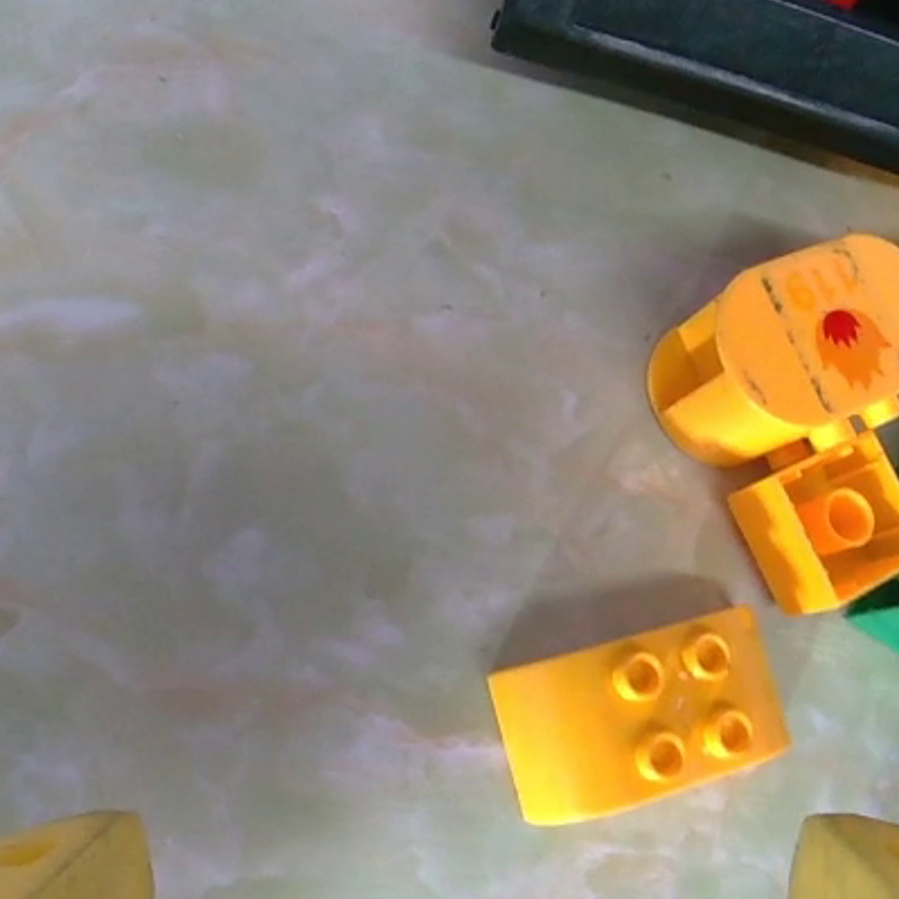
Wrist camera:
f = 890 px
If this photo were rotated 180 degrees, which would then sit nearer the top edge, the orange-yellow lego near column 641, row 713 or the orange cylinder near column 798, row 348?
the orange-yellow lego
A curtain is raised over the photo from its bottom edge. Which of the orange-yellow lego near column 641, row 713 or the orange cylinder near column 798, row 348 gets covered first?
the orange-yellow lego
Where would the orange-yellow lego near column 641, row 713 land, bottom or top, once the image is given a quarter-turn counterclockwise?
top
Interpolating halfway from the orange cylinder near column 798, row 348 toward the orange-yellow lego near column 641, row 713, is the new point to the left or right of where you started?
left
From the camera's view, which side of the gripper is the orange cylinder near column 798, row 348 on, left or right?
right
